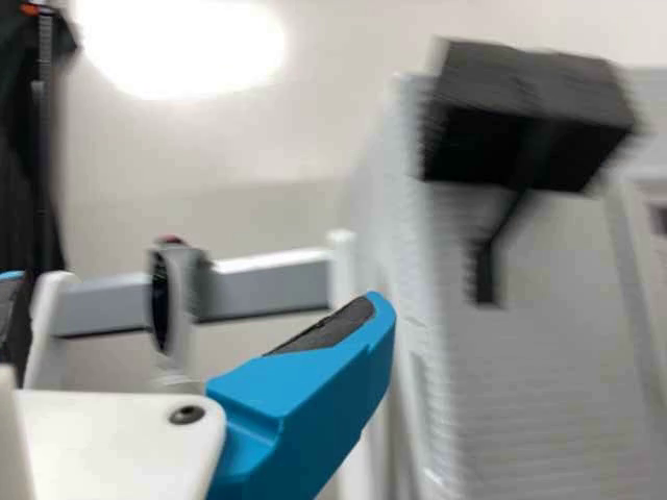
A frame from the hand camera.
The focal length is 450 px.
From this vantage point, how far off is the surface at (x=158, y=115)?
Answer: Close to 118.7 centimetres.
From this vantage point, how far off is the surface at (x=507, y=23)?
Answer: Close to 97.6 centimetres.
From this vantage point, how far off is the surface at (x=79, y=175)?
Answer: Close to 121.0 centimetres.
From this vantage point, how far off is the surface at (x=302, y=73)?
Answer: Close to 111.7 centimetres.
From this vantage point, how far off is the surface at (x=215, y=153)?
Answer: Close to 113.4 centimetres.
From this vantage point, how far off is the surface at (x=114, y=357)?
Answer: Close to 109.8 centimetres.
